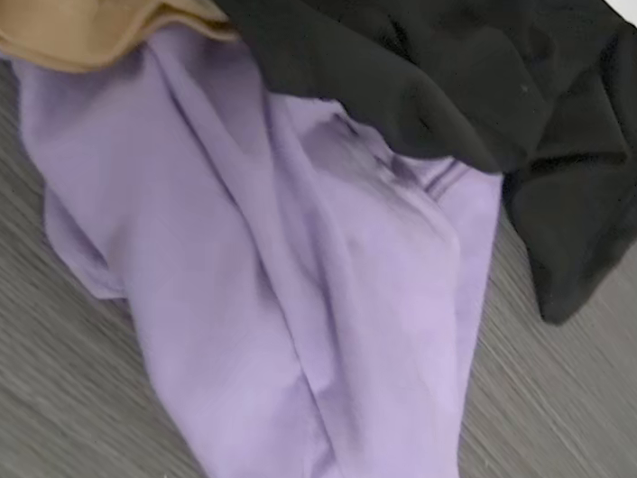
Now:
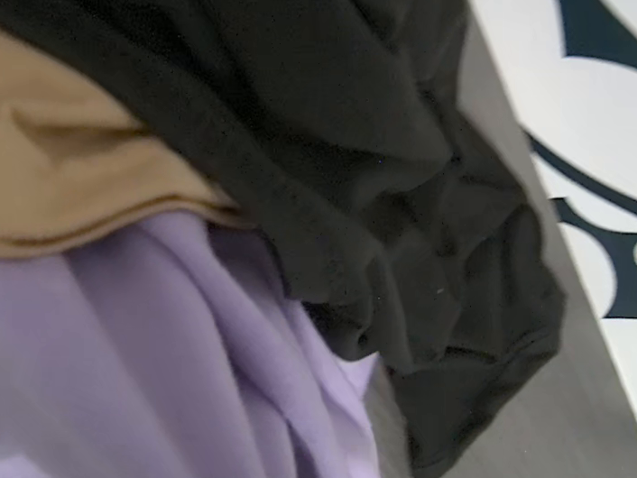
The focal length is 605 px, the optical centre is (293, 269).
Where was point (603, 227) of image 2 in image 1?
out of view
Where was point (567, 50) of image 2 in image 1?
out of view
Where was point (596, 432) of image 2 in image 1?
out of view
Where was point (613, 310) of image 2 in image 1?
out of view
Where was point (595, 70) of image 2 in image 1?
out of view
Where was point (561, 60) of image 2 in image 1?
out of view
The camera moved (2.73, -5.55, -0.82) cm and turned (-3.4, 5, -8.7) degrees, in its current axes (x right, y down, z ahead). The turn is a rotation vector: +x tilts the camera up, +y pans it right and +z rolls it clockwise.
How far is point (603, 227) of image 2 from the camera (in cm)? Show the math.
Same point in image 1: out of view, so can't triangulate
Depth ≈ 43.4 cm
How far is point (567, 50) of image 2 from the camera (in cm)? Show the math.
Same point in image 1: out of view, so can't triangulate
Depth ≈ 36.2 cm
